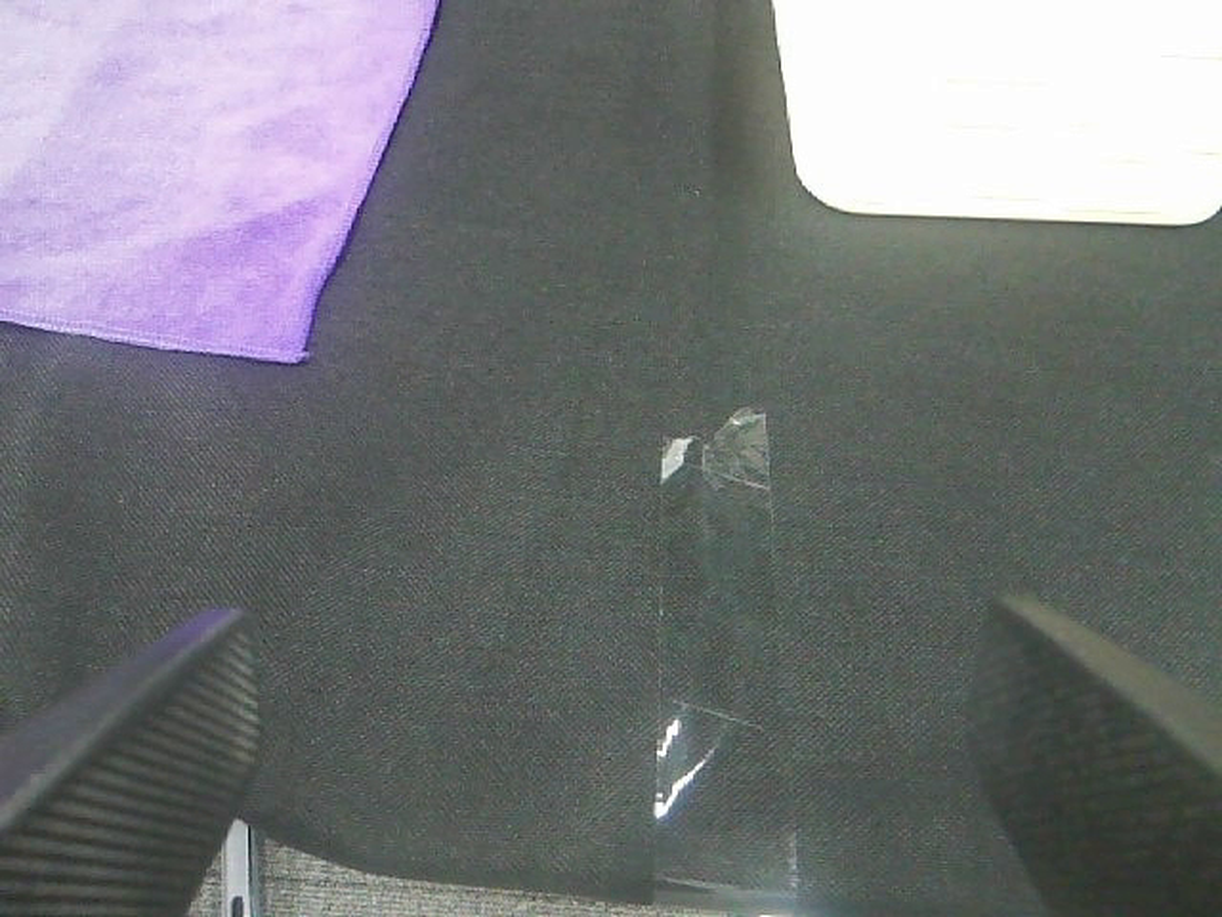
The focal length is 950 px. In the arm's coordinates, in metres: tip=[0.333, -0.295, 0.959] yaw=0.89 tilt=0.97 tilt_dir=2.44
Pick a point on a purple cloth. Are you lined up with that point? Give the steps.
Purple cloth: pixel (189, 153)
Spot straight below the gripper: below the image
Gap right in the image ~ -0.188 m
Gap up in the image ~ 0.326 m
Image right, in the arm's axes = (cos(yaw), sin(yaw)) = (cos(0.89), sin(0.89)) = (0.629, 0.777)
Image up, in the arm's axes = (-sin(yaw), cos(yaw)) = (-0.777, 0.629)
Move = gap right * image right + gap up * image up = -0.188 * (0.629, 0.777) + 0.326 * (-0.777, 0.629) = (-0.372, 0.059) m
New position = tip + move = (0.333, -0.295) + (-0.372, 0.059) = (-0.039, -0.236) m
Length of the move = sqrt((-0.372)**2 + 0.059**2) = 0.377 m
Lined up (within 0.02 m)? 0.377 >= 0.02, so no
